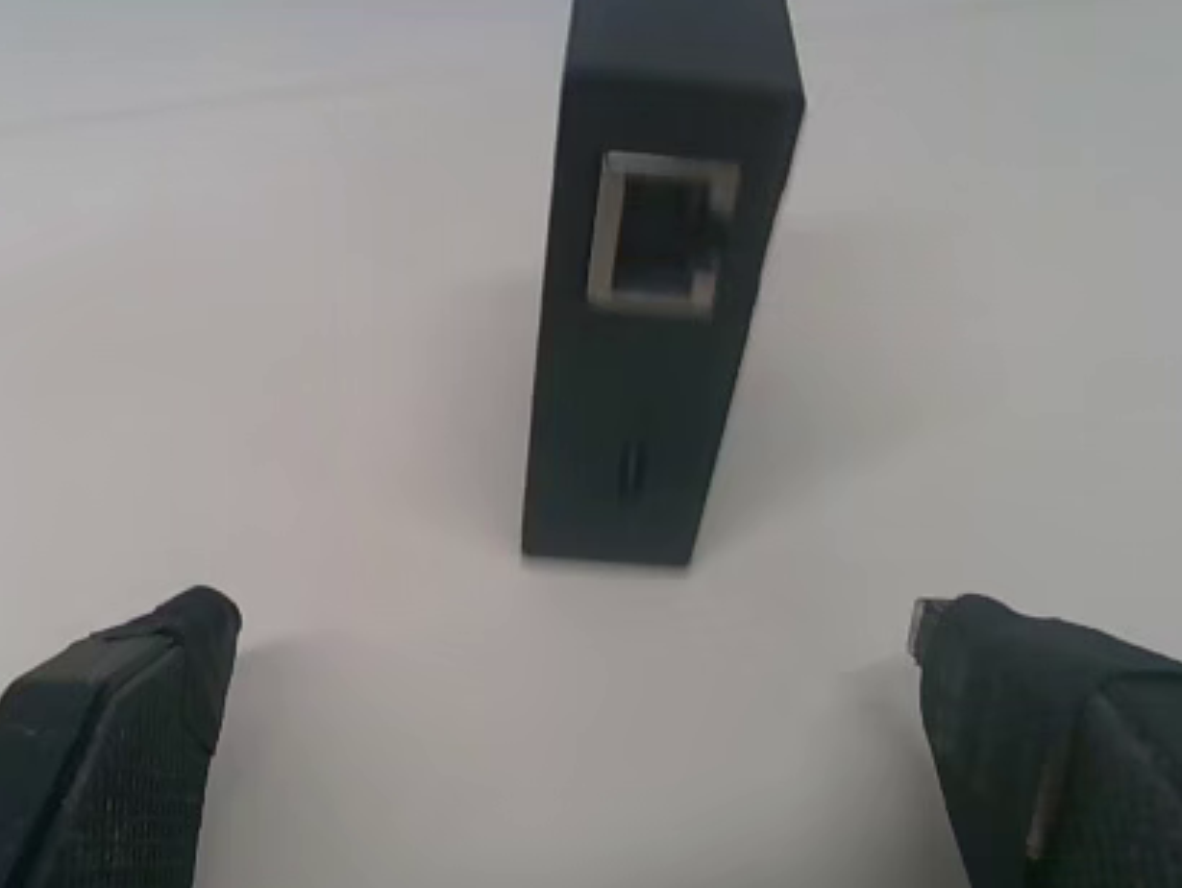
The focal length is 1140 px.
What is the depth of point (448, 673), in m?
0.12
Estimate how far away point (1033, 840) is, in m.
0.08
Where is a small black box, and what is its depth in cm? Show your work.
Pixel: (678, 85)
Endpoints: (553, 216), (768, 236)
Span in pixels = √((768 - 553)² + (236 - 216)²) = 216 px
Real span ≈ 1.8 cm
Depth = focal length · real span / span in pixels = 1140 · 1.8 / 216 = 9.5 cm
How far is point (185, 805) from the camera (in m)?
0.09
